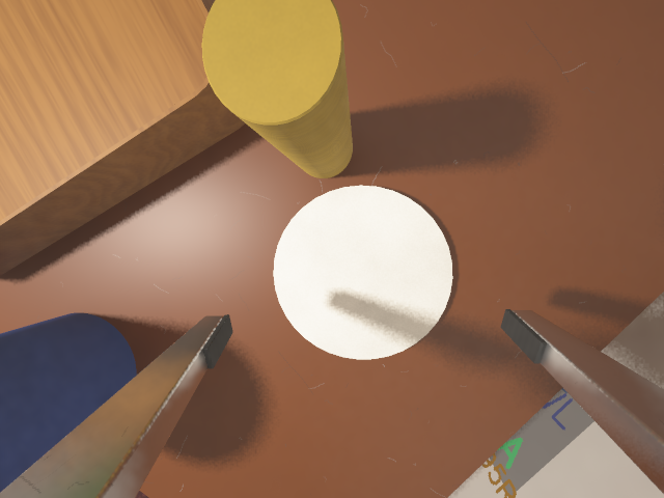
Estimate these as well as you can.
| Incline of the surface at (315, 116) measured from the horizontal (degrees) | 90 |
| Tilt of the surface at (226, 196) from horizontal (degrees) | 0 |
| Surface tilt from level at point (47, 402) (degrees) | 88 |
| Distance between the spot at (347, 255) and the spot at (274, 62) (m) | 0.084 |
